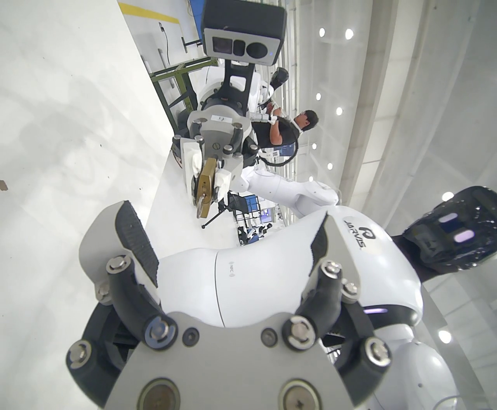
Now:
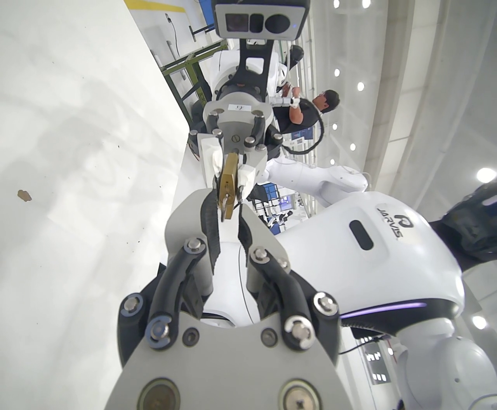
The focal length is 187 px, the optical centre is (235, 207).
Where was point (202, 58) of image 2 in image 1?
[192, 69]
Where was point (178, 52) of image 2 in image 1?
[168, 61]
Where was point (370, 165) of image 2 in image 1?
[345, 184]
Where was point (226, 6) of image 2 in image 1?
[213, 30]
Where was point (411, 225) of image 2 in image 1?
[374, 237]
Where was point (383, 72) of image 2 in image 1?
[359, 99]
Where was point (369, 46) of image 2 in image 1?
[348, 75]
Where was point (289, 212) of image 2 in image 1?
[269, 225]
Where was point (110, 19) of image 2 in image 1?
[104, 23]
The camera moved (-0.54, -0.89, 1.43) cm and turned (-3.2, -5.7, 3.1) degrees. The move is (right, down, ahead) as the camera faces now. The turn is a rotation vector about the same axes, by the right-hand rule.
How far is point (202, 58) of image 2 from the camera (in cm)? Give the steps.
Same point in image 1: (192, 69)
Lens distortion: too large to triangulate
Estimated depth ≈ 142.6 cm
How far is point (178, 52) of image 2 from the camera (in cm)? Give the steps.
Same point in image 1: (168, 61)
Lens distortion: too large to triangulate
Estimated depth ≈ 265.7 cm
